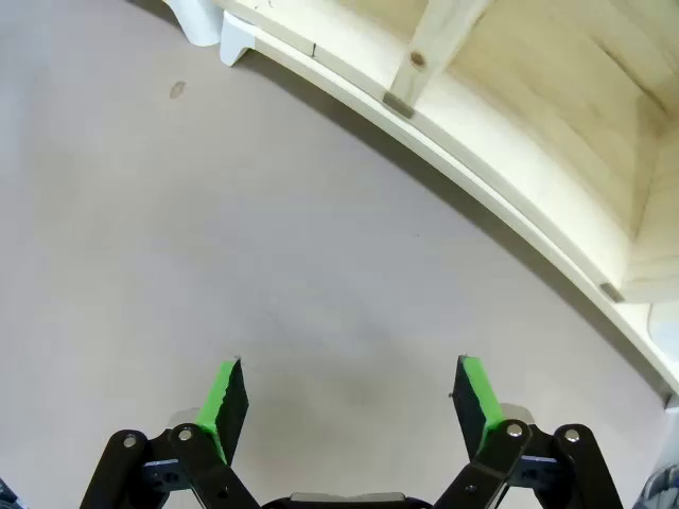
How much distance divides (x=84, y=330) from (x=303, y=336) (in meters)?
0.16

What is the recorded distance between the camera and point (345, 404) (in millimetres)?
242

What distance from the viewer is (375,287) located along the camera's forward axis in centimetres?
25.6

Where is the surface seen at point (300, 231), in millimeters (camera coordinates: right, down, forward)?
(-26, -21, 255)

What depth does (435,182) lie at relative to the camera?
27.3 cm

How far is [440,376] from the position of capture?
253mm

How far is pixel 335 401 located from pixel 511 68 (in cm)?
25.7

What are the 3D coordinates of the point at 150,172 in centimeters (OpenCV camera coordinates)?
(-13.7, -6.5, 24.8)

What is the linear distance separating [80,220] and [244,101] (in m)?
0.15

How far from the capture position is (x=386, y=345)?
9.89 inches

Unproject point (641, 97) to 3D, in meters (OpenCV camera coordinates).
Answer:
(0.262, -0.144, 0.236)

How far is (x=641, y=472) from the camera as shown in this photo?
264mm

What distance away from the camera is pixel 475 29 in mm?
226

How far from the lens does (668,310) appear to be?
0.21 meters

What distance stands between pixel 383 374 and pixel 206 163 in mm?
190

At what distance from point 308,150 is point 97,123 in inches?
6.82

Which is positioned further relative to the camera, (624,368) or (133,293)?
(624,368)

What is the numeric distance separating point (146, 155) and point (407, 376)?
24.4 cm

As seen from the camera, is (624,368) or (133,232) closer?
(133,232)

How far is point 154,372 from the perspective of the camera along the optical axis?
8.97 inches

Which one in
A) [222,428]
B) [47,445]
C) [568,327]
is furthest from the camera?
[568,327]

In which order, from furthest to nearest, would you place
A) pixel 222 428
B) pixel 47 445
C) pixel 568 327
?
pixel 568 327 → pixel 47 445 → pixel 222 428

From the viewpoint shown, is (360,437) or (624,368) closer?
(360,437)
